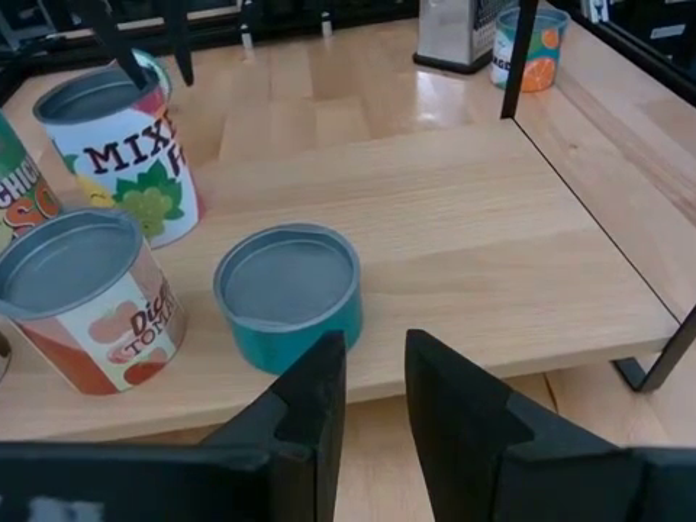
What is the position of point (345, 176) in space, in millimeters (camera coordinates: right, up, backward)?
(-2, 56, -312)

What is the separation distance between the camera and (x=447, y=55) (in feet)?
1.69

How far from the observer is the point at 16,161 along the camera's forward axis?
25.5cm

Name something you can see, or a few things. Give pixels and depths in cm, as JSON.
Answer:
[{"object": "mixed-fruit can", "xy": [129, 160], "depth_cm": 23.7}, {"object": "diced-tomato can", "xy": [86, 303], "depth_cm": 17.0}, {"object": "teal tuna can", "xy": [289, 296], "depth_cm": 20.3}]

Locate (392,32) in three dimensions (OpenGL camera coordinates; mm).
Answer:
(57, 297, -616)

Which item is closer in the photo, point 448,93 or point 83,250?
point 83,250

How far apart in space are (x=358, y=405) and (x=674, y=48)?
0.78m

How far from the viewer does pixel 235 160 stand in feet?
1.39

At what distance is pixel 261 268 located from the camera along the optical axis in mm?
216

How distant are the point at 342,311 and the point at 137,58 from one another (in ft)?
0.56

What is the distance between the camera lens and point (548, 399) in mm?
238

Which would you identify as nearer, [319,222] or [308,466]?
[308,466]

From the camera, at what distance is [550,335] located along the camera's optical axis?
209mm

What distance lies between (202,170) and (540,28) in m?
0.33

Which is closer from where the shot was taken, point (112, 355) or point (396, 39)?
point (112, 355)

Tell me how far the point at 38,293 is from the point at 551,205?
26.2 cm

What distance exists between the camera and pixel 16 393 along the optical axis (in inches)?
8.13

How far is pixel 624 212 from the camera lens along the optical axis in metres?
0.33
